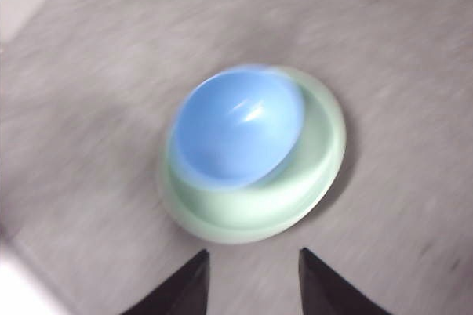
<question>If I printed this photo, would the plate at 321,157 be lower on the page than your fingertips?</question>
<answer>no</answer>
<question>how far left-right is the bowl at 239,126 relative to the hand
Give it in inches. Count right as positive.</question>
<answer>-0.6</answer>
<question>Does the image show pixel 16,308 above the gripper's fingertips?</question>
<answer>no</answer>
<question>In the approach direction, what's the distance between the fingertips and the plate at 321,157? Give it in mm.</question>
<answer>239</answer>
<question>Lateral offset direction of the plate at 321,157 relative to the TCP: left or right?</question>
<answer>right</answer>
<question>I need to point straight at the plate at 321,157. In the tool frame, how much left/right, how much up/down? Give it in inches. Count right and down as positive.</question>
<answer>2.7, 1.6</answer>
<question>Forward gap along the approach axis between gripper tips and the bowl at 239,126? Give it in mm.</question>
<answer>293</answer>
